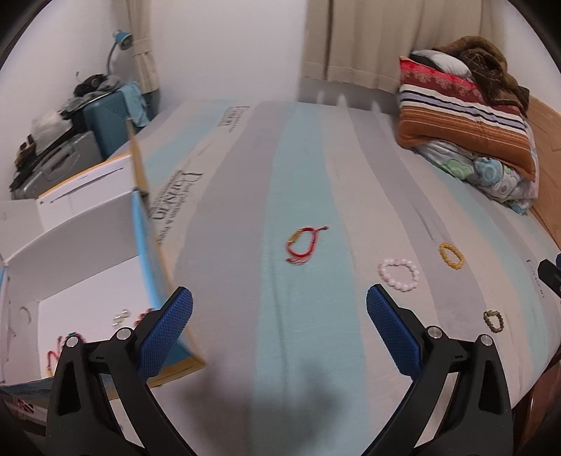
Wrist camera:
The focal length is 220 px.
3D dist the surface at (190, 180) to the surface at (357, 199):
41.0 cm.
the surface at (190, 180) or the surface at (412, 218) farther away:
The surface at (190, 180).
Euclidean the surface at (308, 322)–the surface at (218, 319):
11.6 cm.
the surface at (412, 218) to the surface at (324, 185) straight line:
22.5 cm.
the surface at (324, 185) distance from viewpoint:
49.9 cm.
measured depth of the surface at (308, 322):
26.0 cm.
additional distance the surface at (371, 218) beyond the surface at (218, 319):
16.0 cm.
